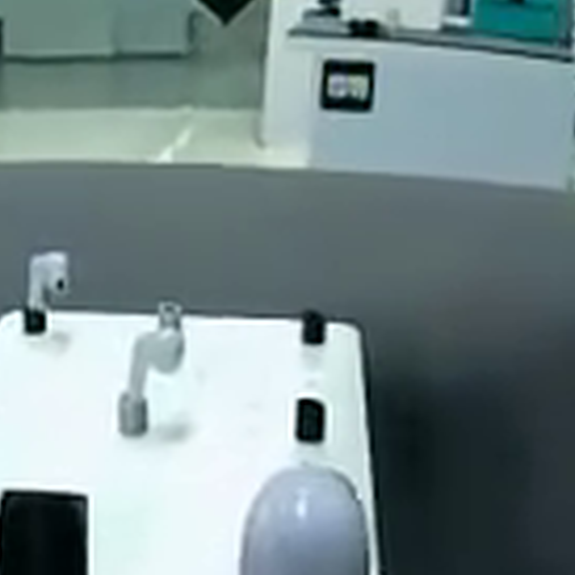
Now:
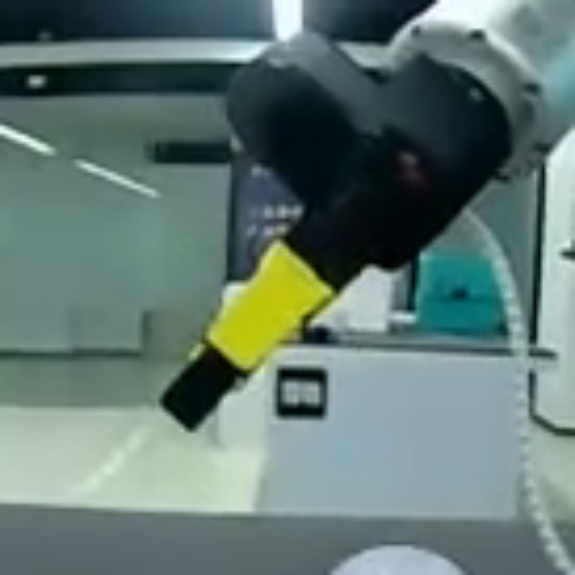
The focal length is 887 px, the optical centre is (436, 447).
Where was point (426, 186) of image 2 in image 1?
out of view
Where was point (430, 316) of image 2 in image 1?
[484, 20]
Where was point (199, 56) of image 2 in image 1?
out of view
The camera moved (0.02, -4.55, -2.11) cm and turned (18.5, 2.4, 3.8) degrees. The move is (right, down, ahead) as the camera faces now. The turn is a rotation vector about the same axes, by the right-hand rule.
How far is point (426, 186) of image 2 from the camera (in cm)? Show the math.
Same point in image 1: out of view, so can't triangulate
Depth ~ 33.0 cm
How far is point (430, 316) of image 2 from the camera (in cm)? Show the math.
Same point in image 1: (484, 20)
Lens distortion: too large to triangulate
Depth ~ 296.6 cm
